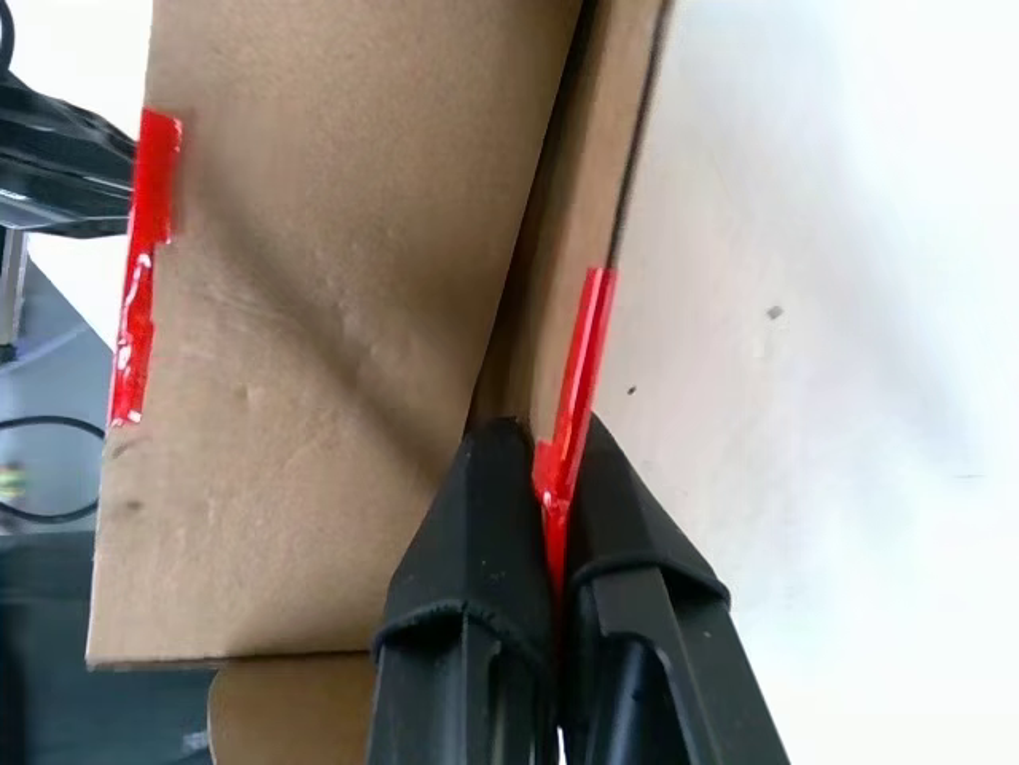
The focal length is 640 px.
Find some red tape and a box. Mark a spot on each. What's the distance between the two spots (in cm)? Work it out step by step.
Red tape: pixel (161, 131), depth ≈ 8.1 cm
Box: pixel (359, 184), depth ≈ 9.4 cm
Gap across the image ≈ 2.2 cm
Depth gap = 9.4 - 8.1 = 1.3 cm
Distance = sqrt(gap across the image^2 + depth gap^2) = sqrt(2.2^2 + 1.3^2) = 2.6 cm
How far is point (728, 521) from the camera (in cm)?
14.1
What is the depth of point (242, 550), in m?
0.103
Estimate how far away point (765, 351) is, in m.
0.138
